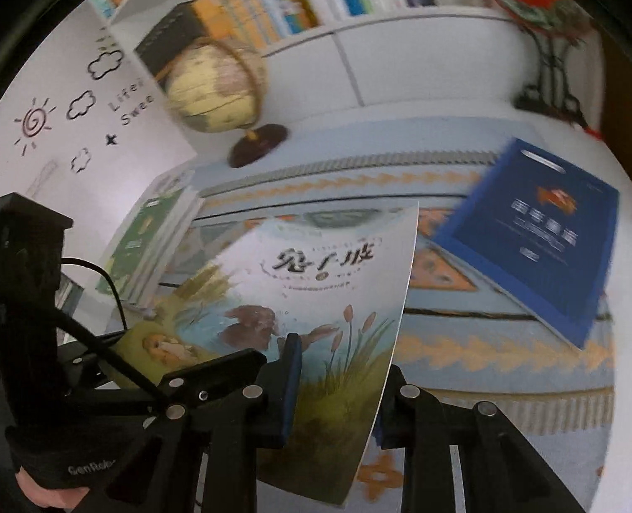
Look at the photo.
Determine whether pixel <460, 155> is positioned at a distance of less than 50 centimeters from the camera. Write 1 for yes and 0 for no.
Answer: 1
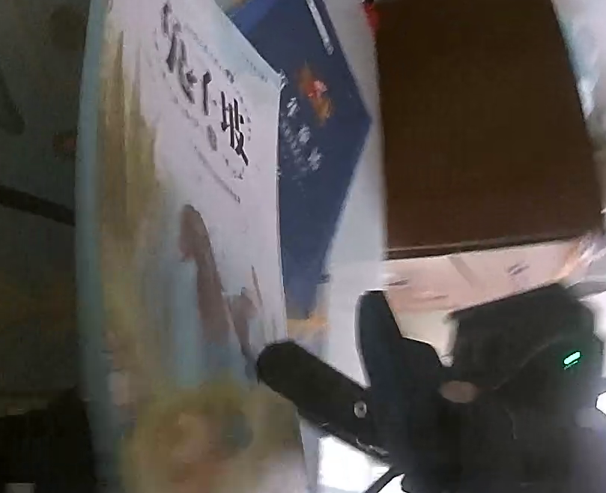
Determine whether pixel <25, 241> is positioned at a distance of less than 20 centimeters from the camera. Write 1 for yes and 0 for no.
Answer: 1
